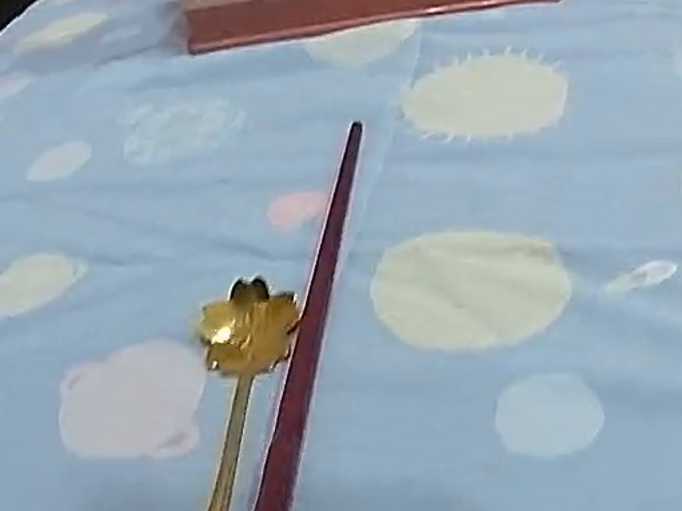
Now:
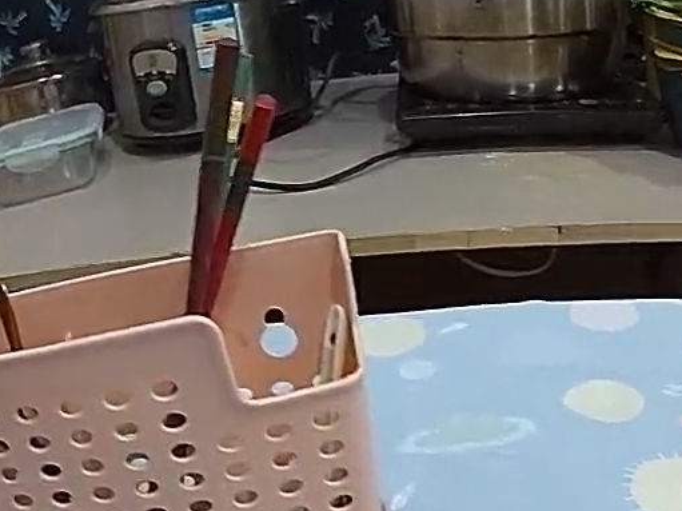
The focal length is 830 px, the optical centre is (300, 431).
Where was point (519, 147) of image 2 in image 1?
out of view
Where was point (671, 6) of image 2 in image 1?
out of view
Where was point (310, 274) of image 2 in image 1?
out of view
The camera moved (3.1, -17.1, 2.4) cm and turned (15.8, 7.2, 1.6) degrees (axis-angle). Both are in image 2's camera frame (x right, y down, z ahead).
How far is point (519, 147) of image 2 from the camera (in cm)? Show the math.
Match in image 1: out of view, so can't triangulate
Depth ≈ 78.7 cm
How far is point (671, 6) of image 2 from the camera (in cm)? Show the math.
Match in image 1: out of view, so can't triangulate
Depth ≈ 64.8 cm
